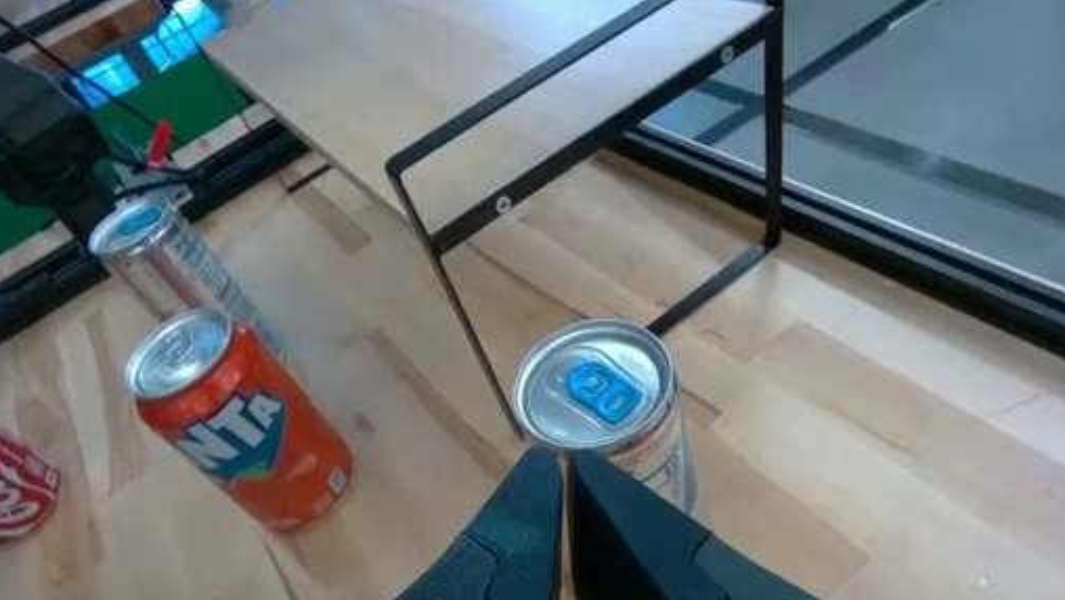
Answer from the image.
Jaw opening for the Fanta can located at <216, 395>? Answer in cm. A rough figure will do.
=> 6 cm
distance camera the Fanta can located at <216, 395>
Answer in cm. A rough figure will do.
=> 30 cm
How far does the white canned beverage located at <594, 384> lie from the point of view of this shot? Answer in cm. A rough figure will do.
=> 21 cm
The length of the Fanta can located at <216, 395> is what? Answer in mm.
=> 127 mm
